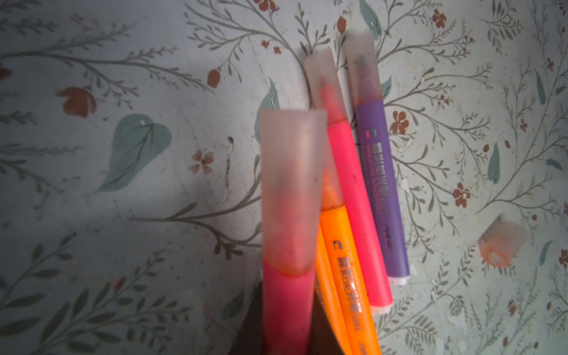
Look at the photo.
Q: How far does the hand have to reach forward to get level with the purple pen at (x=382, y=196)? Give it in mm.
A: The purple pen at (x=382, y=196) is 30mm ahead.
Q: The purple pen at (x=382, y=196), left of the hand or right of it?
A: Right for the purple pen at (x=382, y=196).
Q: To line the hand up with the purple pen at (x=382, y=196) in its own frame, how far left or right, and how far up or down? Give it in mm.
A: It's 54mm to the right and 30mm up.
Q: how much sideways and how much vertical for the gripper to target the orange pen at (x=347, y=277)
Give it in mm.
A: About 31mm to the right and 6mm up.
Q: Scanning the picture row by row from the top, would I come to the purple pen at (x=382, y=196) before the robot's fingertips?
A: Yes.
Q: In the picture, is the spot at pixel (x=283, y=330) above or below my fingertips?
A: In the picture, the spot at pixel (x=283, y=330) is below the fingertips.
